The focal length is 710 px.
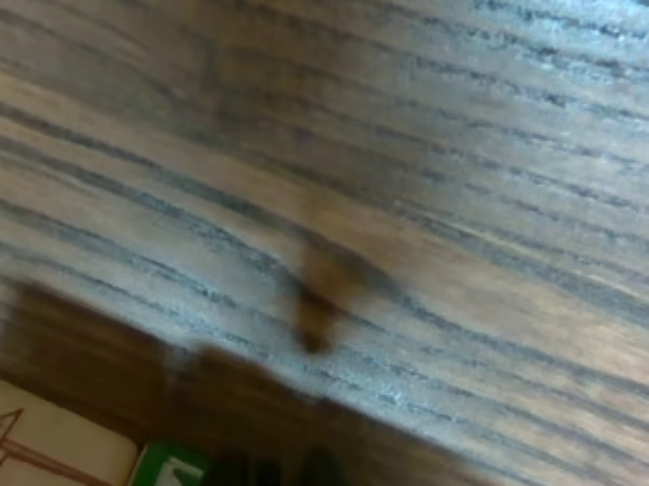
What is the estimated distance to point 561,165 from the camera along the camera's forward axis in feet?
0.321

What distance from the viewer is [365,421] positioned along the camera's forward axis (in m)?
0.115

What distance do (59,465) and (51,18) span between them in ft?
0.220

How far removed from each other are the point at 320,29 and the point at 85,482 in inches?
2.99

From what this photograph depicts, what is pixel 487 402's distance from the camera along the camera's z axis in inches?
4.44

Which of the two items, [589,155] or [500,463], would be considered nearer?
[589,155]

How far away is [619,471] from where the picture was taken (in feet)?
0.382

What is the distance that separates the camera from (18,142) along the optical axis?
0.100 m

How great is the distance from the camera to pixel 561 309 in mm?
106

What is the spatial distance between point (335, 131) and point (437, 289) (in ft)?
0.092

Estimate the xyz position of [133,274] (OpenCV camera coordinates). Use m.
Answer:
(-0.030, 0.005, 0.107)

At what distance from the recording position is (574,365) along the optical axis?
0.109 m

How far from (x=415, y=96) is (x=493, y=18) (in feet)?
0.044

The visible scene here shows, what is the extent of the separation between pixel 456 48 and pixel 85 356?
7.4 cm

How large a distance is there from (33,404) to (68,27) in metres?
0.062

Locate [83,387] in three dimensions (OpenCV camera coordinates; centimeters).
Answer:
(-4.1, 2.4, 11.6)

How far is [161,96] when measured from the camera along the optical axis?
9.7 centimetres

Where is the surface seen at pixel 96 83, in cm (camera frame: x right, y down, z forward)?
(-3.2, -2.2, 9.6)

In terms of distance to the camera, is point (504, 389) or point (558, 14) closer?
point (558, 14)

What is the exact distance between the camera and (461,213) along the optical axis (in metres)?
0.101

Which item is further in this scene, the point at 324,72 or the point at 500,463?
the point at 500,463
